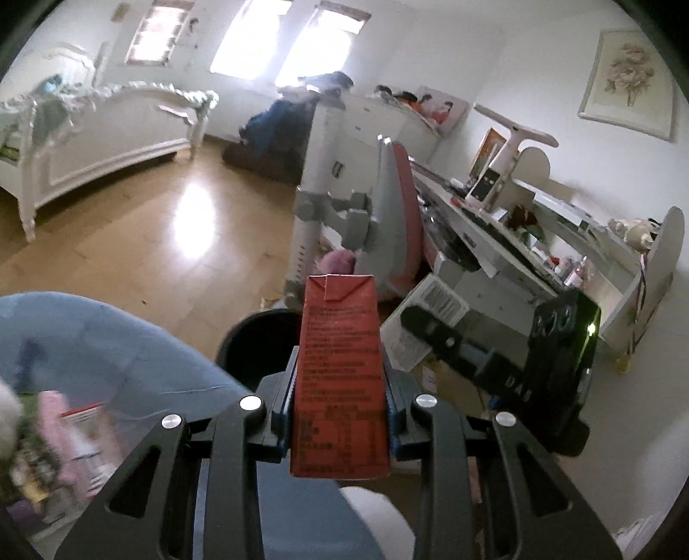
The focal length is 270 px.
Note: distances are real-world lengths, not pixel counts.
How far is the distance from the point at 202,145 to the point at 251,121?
89.2 cm

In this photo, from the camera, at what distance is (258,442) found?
62mm

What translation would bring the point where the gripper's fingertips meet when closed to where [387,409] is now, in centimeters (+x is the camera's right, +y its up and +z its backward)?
(1.6, -0.4, 5.2)

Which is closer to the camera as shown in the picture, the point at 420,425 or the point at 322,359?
the point at 420,425

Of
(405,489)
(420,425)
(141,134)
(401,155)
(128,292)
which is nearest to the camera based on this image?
(420,425)

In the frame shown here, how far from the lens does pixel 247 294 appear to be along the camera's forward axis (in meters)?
1.106

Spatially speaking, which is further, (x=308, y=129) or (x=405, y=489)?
(x=308, y=129)

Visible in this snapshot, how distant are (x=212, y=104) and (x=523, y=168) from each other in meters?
2.487

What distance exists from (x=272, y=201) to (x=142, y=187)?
3.416 feet

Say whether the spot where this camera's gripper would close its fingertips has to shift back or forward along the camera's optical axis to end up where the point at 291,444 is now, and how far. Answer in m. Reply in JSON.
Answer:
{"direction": "back", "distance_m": 0.057}

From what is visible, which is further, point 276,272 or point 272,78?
point 272,78

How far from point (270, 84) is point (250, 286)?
271.3cm

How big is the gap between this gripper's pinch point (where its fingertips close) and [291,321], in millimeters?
359

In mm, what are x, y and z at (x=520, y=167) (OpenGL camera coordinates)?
(695, 459, -763)

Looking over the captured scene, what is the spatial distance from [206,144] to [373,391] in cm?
356.2

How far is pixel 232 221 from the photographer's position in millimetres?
1517

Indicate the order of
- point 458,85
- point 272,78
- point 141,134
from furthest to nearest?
point 272,78 > point 458,85 > point 141,134

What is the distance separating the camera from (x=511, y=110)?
4.079 feet

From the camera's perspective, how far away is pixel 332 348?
3.72 inches

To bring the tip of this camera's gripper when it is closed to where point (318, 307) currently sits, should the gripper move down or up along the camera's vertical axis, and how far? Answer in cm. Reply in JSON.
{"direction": "up", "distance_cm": 2.7}

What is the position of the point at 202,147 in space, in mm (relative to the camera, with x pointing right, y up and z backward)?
(-1591, 1624, -2474)

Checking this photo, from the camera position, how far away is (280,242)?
1566 millimetres

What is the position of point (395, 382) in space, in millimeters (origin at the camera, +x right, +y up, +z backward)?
(20, -33, -86)

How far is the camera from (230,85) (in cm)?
236.3

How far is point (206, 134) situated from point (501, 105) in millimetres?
3292

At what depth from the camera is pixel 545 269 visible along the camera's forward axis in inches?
11.22

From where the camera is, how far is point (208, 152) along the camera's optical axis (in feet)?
7.939
